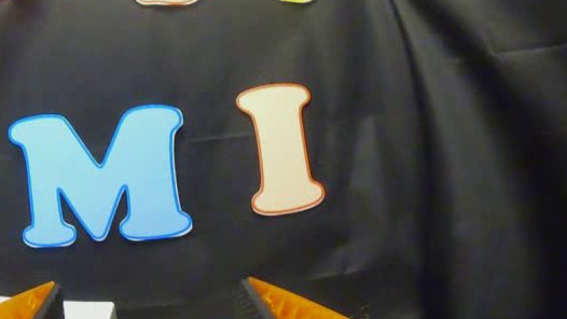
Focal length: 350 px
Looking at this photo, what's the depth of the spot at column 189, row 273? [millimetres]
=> 609 mm
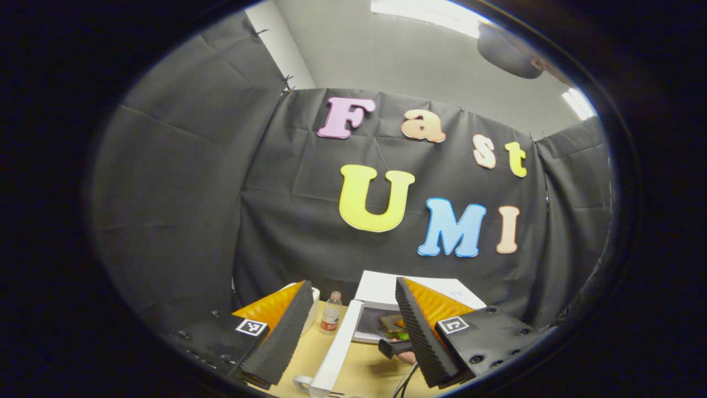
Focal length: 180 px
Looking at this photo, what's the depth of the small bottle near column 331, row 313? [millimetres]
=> 479 mm
